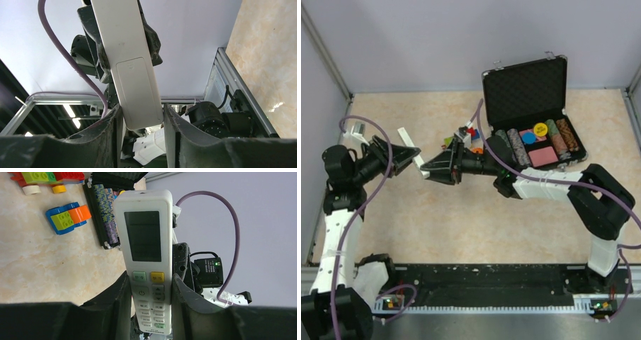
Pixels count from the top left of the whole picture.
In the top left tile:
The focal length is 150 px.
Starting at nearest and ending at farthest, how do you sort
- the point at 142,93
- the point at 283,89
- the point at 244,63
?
the point at 142,93, the point at 283,89, the point at 244,63

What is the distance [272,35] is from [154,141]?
36.5 centimetres

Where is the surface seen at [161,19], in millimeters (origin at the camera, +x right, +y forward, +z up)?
(42, 519, 226)

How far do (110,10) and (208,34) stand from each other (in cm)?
51.2

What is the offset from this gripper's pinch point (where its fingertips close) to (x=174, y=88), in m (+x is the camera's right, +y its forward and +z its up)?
(0.126, 0.586, 0.006)

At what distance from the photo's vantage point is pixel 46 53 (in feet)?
2.07

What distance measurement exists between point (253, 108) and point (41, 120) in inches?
106.11

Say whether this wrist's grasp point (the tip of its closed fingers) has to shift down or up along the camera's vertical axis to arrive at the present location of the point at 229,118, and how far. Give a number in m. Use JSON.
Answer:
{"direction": "down", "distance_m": 0.062}

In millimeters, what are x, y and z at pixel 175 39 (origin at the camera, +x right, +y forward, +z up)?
(99, 568, 170)

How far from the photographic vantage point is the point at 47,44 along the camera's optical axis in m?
0.60

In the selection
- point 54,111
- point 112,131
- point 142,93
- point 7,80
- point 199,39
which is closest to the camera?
point 112,131

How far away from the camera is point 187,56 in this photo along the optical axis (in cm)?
61.6

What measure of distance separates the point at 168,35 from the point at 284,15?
13.24 inches

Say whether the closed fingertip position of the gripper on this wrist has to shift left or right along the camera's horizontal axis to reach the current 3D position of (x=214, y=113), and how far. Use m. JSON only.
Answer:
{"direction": "right", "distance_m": 0.162}

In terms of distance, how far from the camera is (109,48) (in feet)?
0.41

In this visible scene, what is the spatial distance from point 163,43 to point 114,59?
19.08 inches

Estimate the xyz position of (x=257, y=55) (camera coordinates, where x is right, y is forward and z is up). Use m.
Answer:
(0.260, 0.357, 0.071)

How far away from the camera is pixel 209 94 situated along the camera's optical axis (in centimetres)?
68.5

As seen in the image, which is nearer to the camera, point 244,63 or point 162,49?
point 244,63

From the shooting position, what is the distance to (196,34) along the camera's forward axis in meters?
0.55

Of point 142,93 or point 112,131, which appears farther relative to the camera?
point 142,93

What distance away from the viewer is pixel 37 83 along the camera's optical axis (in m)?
0.76

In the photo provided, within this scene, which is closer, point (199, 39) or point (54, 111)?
point (199, 39)

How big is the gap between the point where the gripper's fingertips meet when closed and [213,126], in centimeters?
26.4

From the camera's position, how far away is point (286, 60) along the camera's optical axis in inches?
10.92

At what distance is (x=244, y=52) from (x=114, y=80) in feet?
1.36

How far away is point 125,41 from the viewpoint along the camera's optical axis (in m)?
0.12
